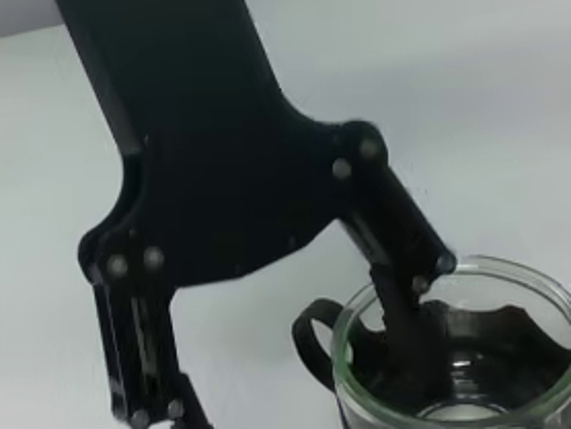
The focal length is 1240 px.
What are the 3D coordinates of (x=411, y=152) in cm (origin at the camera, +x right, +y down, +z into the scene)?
(5.3, -2.6, 53.0)

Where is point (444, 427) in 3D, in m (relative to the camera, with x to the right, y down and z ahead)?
(0.044, 0.059, 0.349)

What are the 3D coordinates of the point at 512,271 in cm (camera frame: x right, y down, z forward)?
(7.2, 1.8, 40.5)

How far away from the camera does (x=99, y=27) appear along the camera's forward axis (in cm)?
29.7

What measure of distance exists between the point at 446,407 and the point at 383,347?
0.098 feet

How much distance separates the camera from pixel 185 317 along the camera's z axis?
0.47m

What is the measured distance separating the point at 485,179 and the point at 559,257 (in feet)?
0.19

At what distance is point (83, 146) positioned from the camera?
57.5cm

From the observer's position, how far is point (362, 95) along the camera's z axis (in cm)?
57.2

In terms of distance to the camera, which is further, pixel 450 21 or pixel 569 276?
pixel 450 21

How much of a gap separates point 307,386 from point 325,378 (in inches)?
0.49

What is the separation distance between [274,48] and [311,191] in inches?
12.11

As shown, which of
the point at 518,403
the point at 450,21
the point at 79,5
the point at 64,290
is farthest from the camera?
the point at 450,21

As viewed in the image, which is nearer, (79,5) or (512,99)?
(79,5)

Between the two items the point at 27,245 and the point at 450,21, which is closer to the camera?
the point at 27,245

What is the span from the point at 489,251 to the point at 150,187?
19.8 centimetres

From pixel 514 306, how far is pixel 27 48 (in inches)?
13.91

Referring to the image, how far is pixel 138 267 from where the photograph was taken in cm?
31.3

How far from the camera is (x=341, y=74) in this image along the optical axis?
590mm

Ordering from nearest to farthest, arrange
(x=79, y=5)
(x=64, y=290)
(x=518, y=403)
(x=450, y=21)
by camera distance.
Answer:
(x=79, y=5) → (x=518, y=403) → (x=64, y=290) → (x=450, y=21)

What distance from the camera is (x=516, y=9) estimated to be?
0.61m

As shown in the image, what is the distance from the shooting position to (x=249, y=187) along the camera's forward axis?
0.32 metres

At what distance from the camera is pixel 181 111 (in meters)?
0.30
